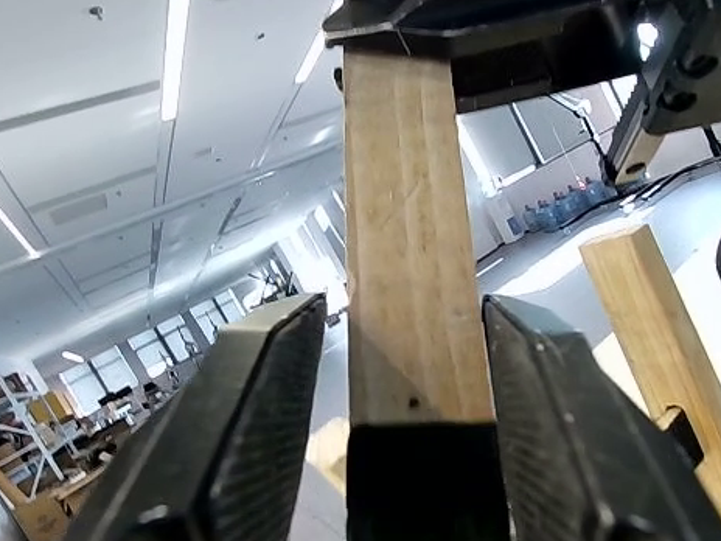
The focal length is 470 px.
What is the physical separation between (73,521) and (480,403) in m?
0.068

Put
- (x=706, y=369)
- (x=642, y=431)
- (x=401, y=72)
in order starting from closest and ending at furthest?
(x=642, y=431)
(x=401, y=72)
(x=706, y=369)

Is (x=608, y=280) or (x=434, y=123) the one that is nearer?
(x=434, y=123)

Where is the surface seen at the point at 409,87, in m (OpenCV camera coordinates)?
(0.013, -0.047, 0.122)

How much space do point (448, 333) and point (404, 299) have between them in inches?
0.48

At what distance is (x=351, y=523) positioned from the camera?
0.293 ft

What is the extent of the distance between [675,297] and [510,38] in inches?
6.85

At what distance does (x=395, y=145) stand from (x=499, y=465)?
0.255ft

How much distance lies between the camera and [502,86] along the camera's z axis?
14.1cm

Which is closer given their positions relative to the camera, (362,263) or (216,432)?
(216,432)

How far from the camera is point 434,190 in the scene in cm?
11.1

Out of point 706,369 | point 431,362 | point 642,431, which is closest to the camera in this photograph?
point 642,431

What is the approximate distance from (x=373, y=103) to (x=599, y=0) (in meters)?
0.061

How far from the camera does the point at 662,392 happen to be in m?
0.229

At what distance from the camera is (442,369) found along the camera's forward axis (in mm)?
96

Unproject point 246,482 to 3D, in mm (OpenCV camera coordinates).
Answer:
(-15, 28, 63)

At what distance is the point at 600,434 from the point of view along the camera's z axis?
2.15 inches

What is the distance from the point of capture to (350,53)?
0.127 metres

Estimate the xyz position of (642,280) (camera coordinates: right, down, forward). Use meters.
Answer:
(0.142, 0.005, 0.224)

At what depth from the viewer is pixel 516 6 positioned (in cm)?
11.6

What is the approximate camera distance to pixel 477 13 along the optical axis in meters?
0.118

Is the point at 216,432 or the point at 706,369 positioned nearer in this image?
the point at 216,432

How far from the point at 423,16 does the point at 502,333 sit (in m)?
0.085
